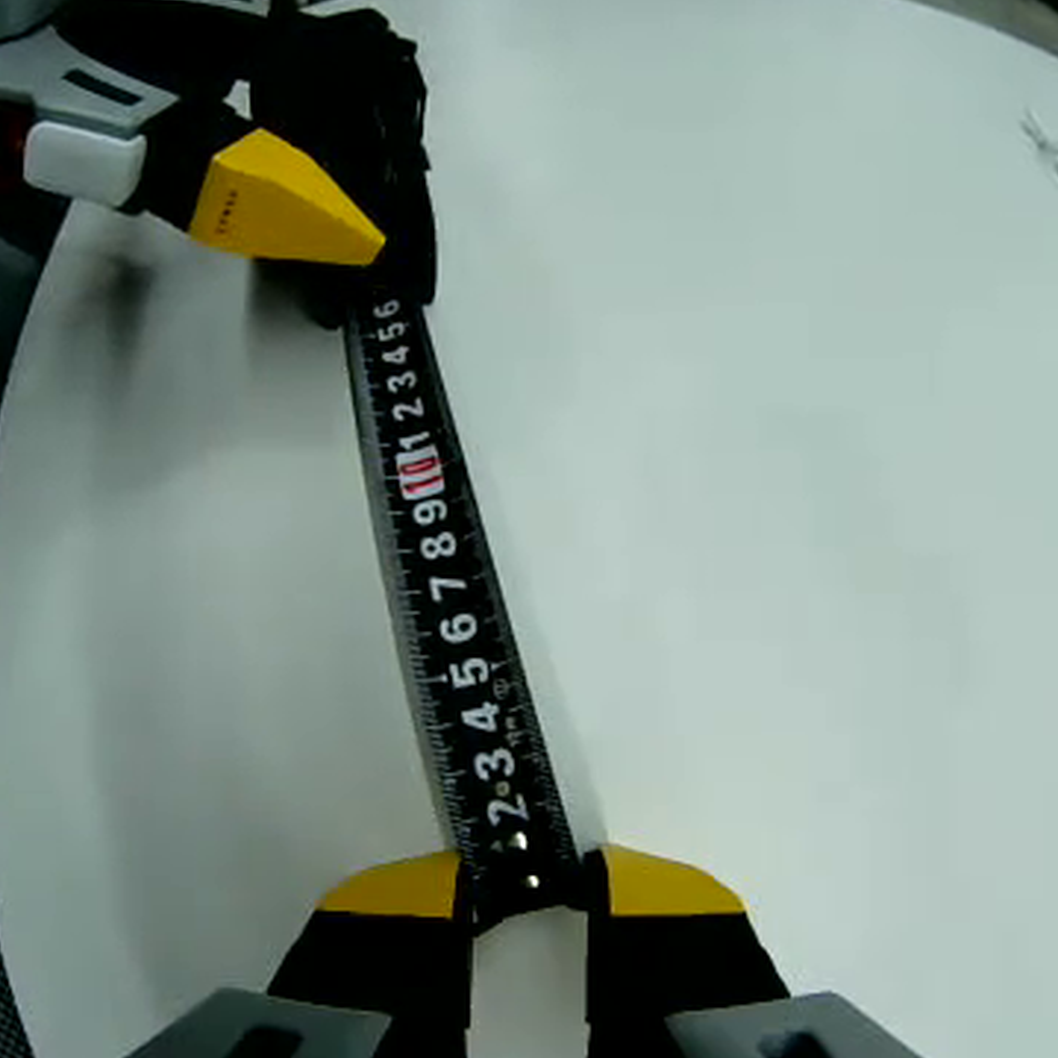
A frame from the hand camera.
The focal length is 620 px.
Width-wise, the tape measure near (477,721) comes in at two centimetres.
